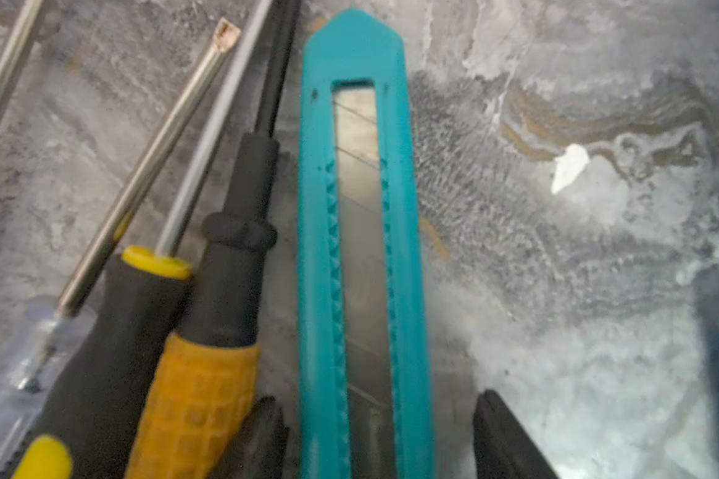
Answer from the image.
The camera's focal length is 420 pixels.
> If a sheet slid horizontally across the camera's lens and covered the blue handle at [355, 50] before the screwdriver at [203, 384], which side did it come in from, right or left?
right
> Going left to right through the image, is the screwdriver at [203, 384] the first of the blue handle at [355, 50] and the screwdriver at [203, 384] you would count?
yes
